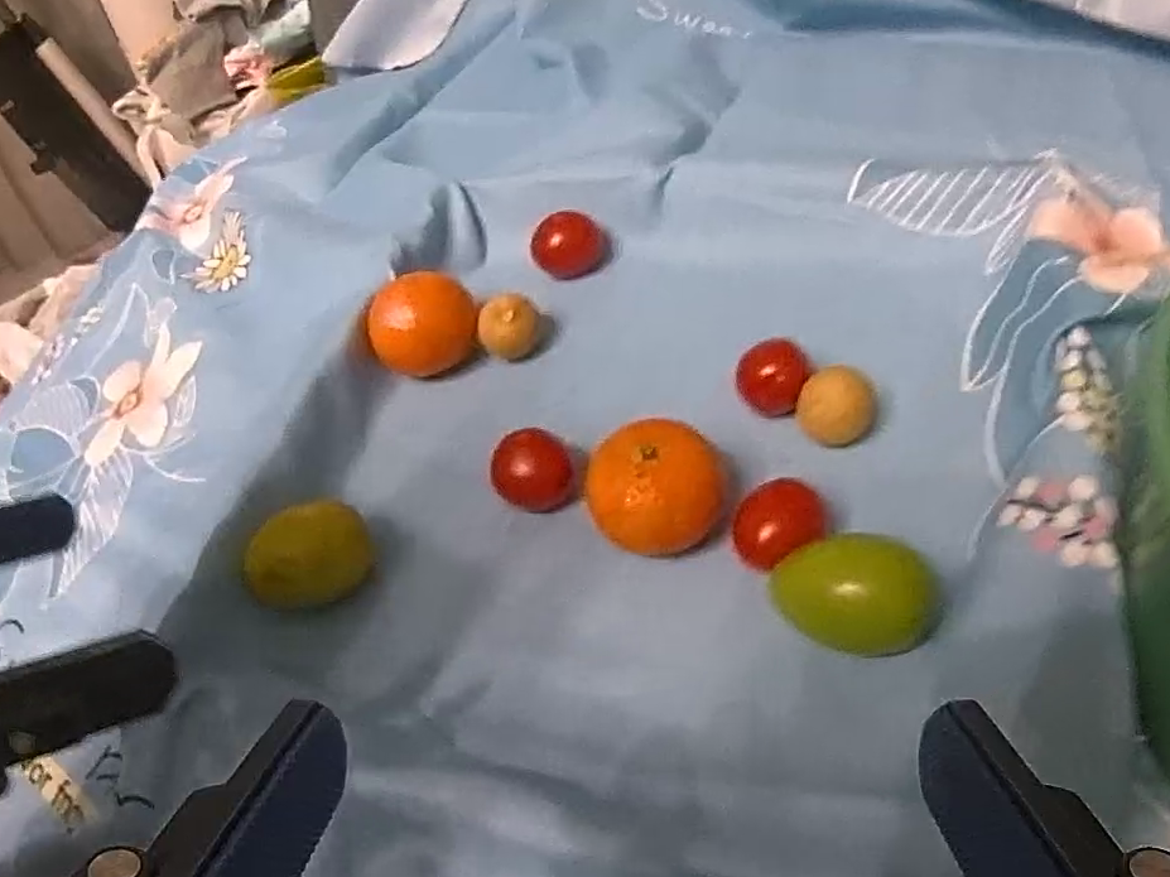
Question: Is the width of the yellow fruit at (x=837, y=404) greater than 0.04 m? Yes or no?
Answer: no

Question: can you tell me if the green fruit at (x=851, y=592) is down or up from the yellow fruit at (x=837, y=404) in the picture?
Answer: down

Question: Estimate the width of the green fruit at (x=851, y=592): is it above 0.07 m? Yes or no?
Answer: no

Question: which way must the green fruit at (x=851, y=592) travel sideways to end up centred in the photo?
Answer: left

